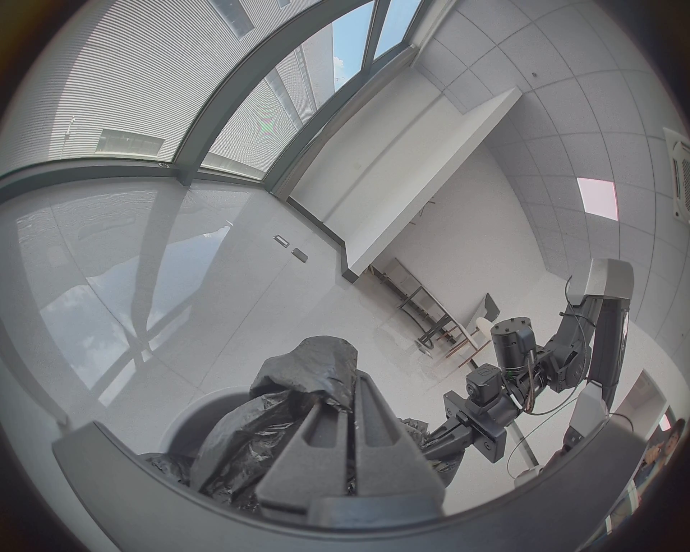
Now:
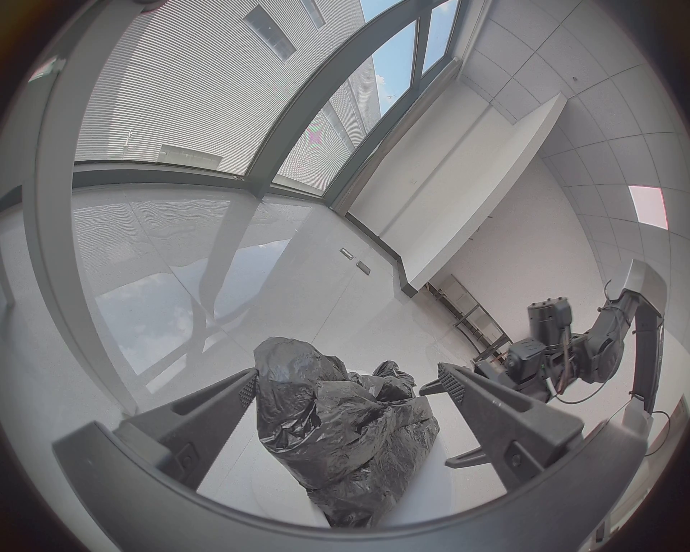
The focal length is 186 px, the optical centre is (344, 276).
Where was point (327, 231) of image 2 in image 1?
[263, 218]
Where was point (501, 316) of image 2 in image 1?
[445, 297]
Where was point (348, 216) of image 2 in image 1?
[289, 201]
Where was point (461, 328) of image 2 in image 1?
[407, 309]
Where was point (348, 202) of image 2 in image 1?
[289, 186]
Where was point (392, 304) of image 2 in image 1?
[333, 291]
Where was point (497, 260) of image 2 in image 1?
[440, 243]
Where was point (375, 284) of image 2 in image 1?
[315, 272]
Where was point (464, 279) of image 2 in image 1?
[408, 262]
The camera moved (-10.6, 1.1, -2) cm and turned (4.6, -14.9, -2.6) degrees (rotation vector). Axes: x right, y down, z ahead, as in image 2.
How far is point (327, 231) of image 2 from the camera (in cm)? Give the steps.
Match in image 1: (263, 218)
Lens distortion: small
With the camera's turn undone = (263, 218) rotated by (-4.6, 14.9, 2.6) degrees = (319, 235)
Shift in x = 319 − 327 = -8 px, too small to triangulate
Depth by eye ≈ 152.0 cm
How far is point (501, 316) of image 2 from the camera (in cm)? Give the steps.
Match in image 1: (445, 297)
Lens distortion: too large to triangulate
Depth by eye ≈ 252.4 cm
